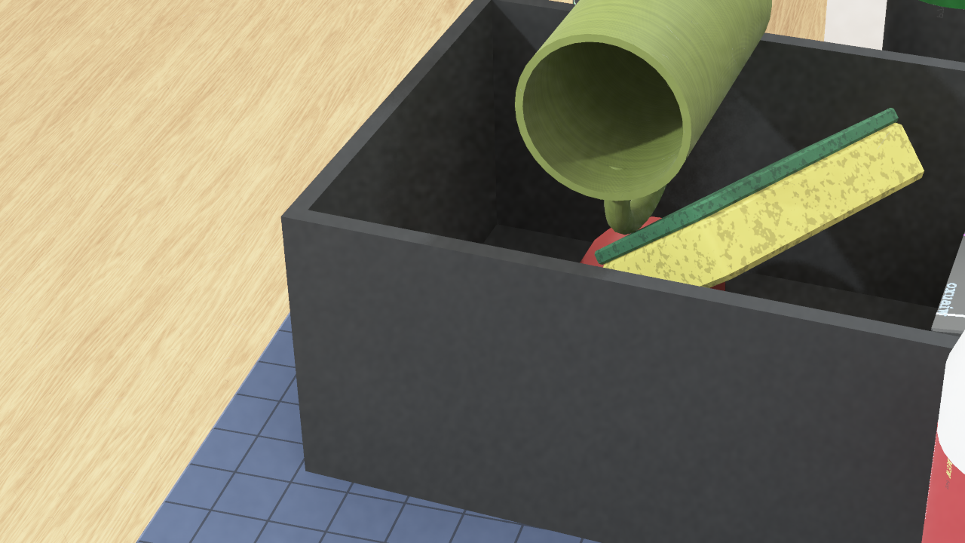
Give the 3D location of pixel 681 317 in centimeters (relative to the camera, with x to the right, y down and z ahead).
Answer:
(6.8, 1.6, 66.7)

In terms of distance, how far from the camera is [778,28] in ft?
9.697

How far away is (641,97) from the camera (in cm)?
77.1

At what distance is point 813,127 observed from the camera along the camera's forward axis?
0.830 metres

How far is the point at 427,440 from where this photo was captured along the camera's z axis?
74.3cm

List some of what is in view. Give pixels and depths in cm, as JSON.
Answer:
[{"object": "sponge", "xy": [772, 207], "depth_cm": 72.2}]

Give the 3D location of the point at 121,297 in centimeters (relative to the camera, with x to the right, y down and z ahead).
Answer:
(-44.4, 3.2, 239.4)

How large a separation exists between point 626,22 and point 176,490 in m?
0.258

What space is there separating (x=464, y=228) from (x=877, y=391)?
273mm

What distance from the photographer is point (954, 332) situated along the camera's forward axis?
718 mm

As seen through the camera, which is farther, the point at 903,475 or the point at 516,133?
the point at 516,133

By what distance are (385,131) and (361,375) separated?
101mm

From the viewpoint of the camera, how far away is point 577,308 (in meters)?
0.682

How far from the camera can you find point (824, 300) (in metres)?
0.862

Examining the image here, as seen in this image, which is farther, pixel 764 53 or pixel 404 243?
pixel 764 53

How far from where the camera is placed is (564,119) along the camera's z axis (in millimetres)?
734

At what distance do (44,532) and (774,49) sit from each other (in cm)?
139.7

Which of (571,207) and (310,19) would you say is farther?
(310,19)
